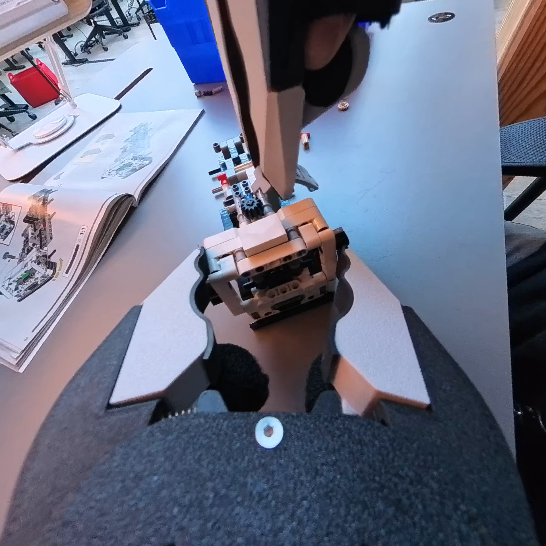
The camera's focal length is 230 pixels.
distance from camera to the spot at pixel <29, 306>: 221 millimeters.
the spot at pixel <304, 146> observed depth: 259 millimeters.
larger camera distance the spot at pixel <410, 343> or the spot at pixel <519, 370>: The spot at pixel <519, 370>.
shallower of the spot at pixel <229, 244> and the spot at pixel <15, 370>: The spot at pixel <229, 244>.
estimated depth of the spot at pixel <248, 333>: 170 millimeters.
